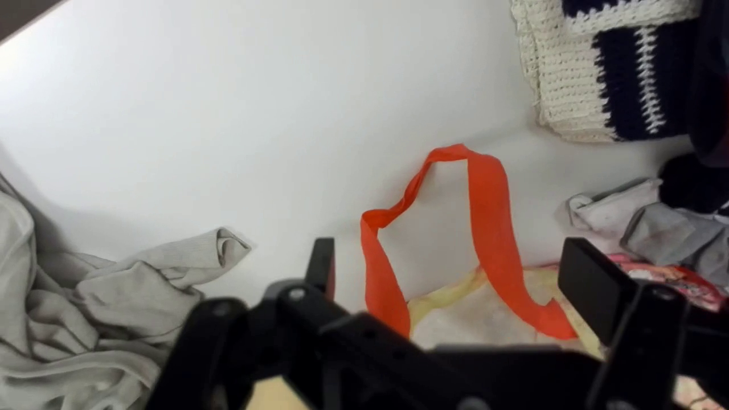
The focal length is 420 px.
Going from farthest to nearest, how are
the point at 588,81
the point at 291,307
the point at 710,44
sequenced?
the point at 588,81, the point at 710,44, the point at 291,307

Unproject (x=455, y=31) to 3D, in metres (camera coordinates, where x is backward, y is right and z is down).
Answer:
(-0.380, 0.080, -0.160)

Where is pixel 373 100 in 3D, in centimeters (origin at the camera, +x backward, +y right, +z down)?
(-40.9, 0.6, -10.4)

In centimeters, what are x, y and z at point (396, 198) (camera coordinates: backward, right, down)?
(-46.0, 3.3, -0.9)

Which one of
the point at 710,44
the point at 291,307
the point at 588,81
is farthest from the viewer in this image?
the point at 588,81

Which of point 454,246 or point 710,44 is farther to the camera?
point 454,246

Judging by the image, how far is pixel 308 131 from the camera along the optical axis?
0.422 metres

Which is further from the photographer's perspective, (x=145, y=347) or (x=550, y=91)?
(x=145, y=347)

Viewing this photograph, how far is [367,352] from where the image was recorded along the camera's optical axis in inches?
3.36

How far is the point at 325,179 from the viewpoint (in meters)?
0.448

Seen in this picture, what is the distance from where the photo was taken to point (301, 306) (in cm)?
11.0

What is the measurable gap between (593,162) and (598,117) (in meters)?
0.084

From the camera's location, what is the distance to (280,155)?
432 mm

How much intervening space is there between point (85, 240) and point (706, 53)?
0.600 meters

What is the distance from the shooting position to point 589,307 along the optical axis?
13.9cm

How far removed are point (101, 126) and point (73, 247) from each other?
0.510 feet

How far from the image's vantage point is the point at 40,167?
0.418 meters

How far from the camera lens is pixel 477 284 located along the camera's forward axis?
497mm

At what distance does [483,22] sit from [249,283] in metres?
0.378

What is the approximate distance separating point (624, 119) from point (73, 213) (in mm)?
553

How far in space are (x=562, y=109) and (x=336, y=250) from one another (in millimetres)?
277

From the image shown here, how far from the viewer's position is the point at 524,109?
41.8 cm
